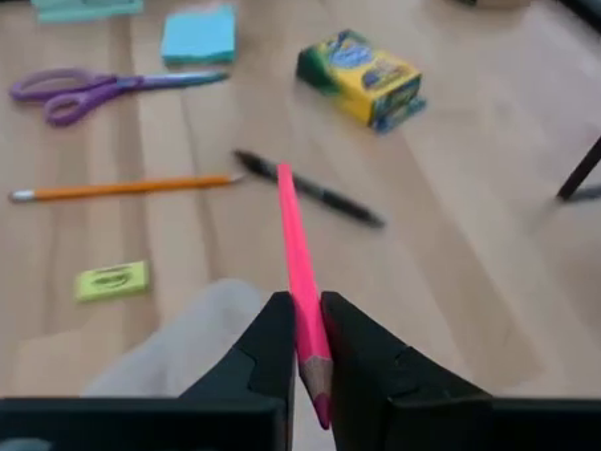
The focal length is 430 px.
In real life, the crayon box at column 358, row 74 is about 11.7 cm long.
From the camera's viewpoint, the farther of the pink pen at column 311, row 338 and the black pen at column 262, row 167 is the black pen.
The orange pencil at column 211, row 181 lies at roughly 35.1 cm from the camera.
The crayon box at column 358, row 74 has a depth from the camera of 39.8 cm.
